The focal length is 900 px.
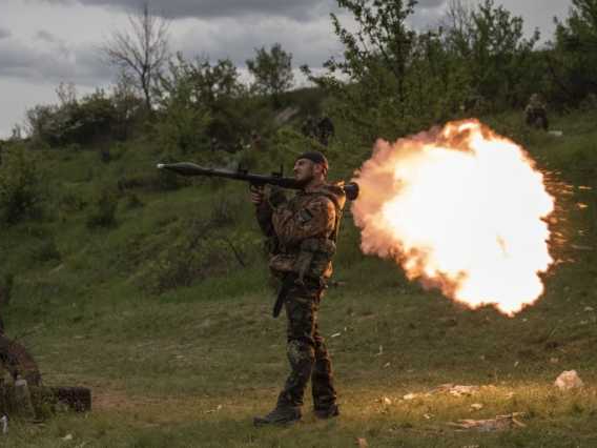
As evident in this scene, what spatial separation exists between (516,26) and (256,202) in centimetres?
3052

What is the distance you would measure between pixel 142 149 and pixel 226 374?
36445 mm

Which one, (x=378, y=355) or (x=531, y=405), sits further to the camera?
(x=378, y=355)

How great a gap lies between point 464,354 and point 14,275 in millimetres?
20566

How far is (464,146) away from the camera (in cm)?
1178

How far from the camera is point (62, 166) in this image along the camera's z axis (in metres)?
50.3

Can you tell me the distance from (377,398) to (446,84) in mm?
12539

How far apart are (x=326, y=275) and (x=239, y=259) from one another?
1690 centimetres

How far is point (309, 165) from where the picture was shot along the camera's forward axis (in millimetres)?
9165

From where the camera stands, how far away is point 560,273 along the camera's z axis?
1796 centimetres

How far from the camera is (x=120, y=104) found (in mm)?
58977

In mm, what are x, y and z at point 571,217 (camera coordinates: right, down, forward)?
(6037, -151, 19982)

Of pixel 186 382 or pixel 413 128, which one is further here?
pixel 413 128

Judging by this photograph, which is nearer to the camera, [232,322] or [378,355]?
[378,355]

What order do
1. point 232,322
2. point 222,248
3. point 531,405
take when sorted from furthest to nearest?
point 222,248, point 232,322, point 531,405

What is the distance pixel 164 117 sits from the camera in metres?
44.3

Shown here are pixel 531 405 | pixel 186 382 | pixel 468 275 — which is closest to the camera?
pixel 531 405

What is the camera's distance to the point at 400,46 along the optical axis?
22.2m

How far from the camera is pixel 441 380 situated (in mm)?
12877

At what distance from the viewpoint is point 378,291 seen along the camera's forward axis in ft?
67.0

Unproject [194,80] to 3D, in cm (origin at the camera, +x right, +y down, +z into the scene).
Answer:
(-522, -723, 4541)

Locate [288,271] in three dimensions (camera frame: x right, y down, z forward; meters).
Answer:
(-0.10, 0.48, 9.04)

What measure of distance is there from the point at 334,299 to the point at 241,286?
406 centimetres
